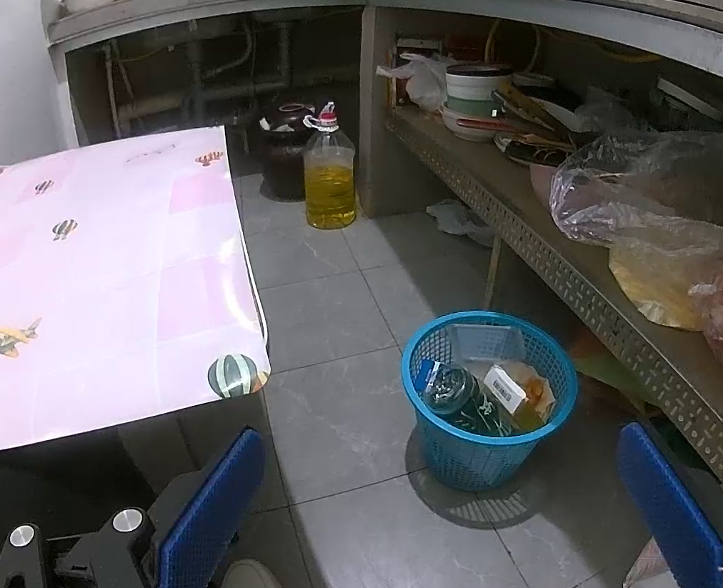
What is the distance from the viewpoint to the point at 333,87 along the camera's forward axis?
1.60 metres

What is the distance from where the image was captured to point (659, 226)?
12.05 inches

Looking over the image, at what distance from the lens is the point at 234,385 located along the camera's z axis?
9.78 inches

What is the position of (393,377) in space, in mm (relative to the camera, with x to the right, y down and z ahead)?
(62, 168, 873)

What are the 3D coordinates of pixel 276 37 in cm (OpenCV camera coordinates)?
(-35.1, -93.3, 140.3)

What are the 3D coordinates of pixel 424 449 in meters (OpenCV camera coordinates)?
(0.095, 0.245, 0.658)

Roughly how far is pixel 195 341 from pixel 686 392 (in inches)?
17.97

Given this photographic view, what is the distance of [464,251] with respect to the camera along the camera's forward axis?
1229mm

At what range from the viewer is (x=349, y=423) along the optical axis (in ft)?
2.58

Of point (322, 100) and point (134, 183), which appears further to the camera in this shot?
point (322, 100)

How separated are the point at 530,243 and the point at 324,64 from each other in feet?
4.24

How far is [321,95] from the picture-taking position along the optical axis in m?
1.60

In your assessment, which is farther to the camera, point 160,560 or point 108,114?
point 108,114

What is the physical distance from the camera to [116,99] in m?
1.49

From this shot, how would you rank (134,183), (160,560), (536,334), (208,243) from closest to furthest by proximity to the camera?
(160,560) → (208,243) → (134,183) → (536,334)

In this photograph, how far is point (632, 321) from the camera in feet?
1.42

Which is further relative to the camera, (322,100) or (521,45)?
(322,100)

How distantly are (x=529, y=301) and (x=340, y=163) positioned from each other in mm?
658

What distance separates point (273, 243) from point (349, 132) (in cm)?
43.2

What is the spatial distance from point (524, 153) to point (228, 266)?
1.341 feet

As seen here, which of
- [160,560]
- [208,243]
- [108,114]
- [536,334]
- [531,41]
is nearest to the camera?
[160,560]

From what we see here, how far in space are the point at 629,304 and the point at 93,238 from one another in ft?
2.01

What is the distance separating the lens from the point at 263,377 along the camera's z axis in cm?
25.5
